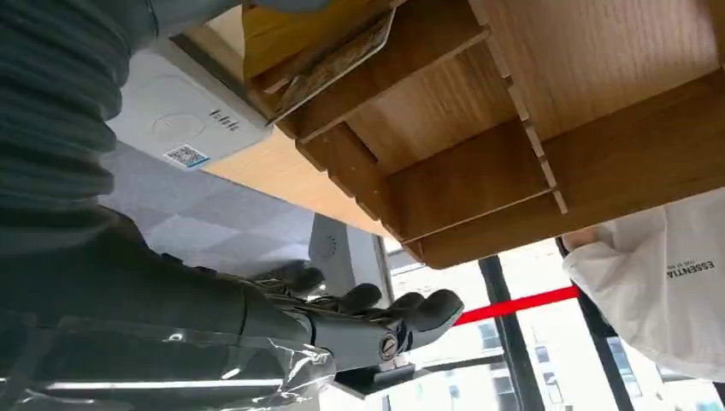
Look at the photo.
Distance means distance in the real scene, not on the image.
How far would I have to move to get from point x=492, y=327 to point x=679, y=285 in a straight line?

109.6 inches

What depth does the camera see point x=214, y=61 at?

8.8 inches

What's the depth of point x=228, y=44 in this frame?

8.6 inches

